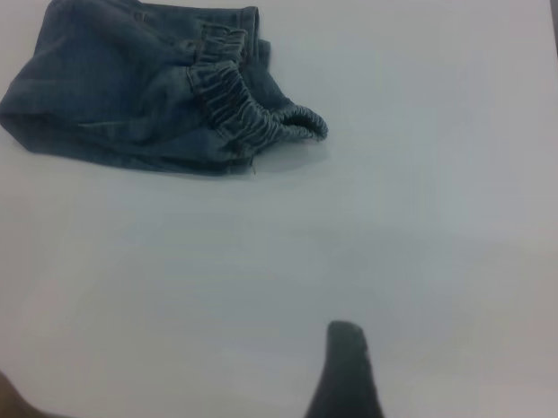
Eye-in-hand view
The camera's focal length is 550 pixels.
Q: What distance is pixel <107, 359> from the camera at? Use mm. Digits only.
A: 417
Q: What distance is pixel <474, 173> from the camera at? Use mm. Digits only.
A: 522
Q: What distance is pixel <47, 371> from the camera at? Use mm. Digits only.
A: 412
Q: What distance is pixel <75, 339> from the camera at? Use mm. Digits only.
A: 426
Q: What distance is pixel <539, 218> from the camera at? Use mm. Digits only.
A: 493
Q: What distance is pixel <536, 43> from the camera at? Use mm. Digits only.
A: 626
